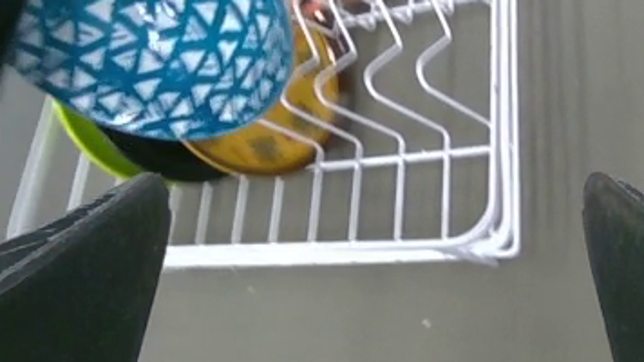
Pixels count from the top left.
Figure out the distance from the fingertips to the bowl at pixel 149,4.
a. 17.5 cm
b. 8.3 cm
a
